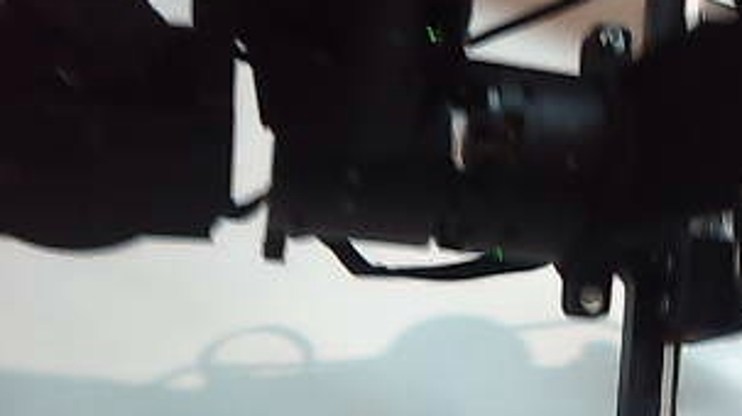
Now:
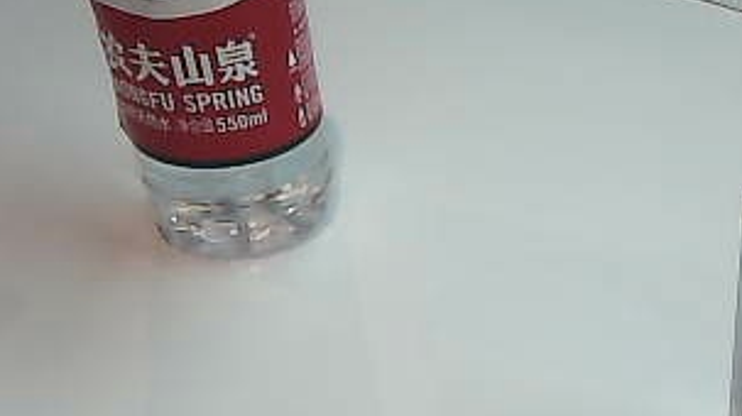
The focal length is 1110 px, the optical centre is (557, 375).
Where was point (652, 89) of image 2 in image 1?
hidden
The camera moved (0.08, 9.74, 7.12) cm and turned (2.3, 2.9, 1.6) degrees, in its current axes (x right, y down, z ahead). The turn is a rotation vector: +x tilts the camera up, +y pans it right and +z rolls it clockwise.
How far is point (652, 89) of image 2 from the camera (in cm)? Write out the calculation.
Match in image 1: hidden, so can't triangulate
Depth: about 48.2 cm
